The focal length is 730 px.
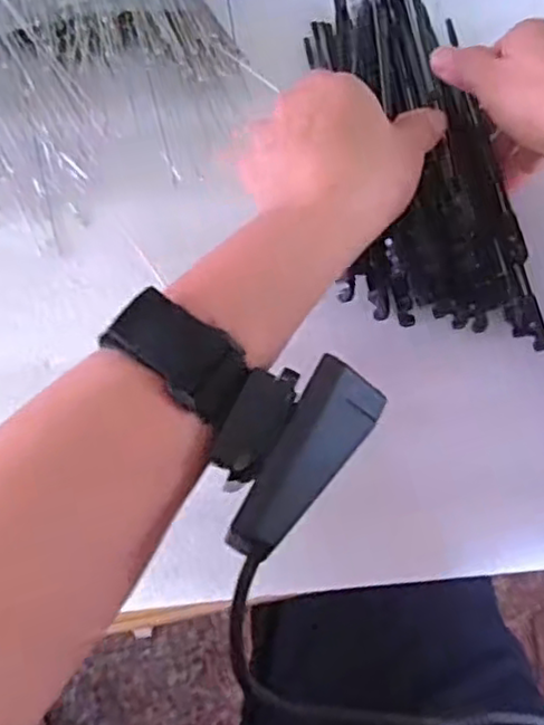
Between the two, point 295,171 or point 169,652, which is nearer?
point 295,171

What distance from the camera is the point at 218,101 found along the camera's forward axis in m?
0.408

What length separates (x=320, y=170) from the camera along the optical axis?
0.289 m

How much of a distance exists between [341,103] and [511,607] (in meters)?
0.902

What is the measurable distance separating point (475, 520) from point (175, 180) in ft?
0.776

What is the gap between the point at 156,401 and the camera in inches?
9.68

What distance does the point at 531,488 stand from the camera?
0.332m

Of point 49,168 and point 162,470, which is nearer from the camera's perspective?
point 162,470

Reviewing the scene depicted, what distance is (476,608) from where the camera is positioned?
18.30 inches

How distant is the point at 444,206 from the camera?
0.355 m

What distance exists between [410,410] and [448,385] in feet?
0.076

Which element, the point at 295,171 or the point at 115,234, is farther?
the point at 115,234

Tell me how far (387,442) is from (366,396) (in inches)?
2.98

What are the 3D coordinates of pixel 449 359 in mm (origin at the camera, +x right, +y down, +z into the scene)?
(88, -2, 355)

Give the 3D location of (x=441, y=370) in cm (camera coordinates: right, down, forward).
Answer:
(8.3, 0.4, 35.2)

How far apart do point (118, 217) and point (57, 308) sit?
59 millimetres

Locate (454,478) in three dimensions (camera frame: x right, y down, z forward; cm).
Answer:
(8.3, 5.2, 33.2)

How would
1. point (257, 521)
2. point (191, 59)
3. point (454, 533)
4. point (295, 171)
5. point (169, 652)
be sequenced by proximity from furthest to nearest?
point (169, 652) > point (191, 59) > point (454, 533) > point (295, 171) > point (257, 521)

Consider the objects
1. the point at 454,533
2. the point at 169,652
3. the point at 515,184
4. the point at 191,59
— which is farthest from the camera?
the point at 169,652

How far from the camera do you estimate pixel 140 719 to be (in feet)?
3.331

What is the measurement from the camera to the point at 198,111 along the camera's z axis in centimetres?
40.8

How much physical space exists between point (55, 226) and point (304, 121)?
0.538 ft

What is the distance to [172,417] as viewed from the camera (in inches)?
9.75
